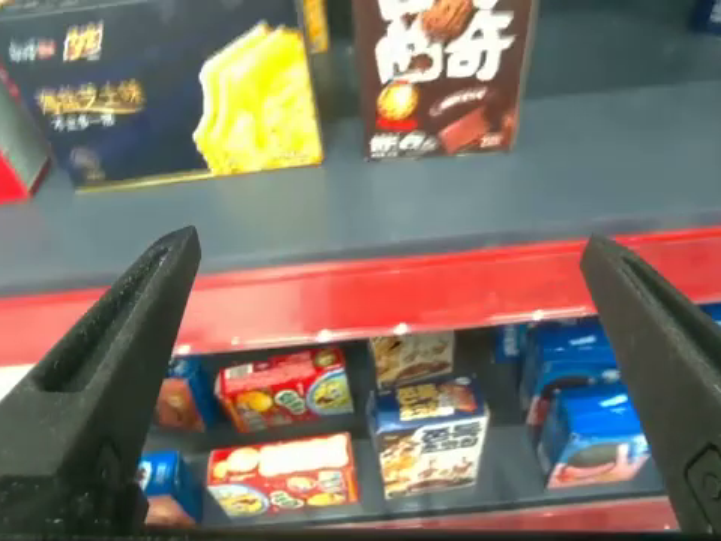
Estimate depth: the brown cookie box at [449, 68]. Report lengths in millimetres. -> 270 millimetres
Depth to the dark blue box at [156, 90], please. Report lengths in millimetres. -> 271 millimetres
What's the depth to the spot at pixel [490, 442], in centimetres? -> 61.3 centimetres
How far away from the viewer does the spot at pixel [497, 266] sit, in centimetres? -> 25.2 centimetres
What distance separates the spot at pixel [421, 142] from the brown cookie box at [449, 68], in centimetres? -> 4.6 centimetres
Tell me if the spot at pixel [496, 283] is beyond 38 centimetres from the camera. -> No
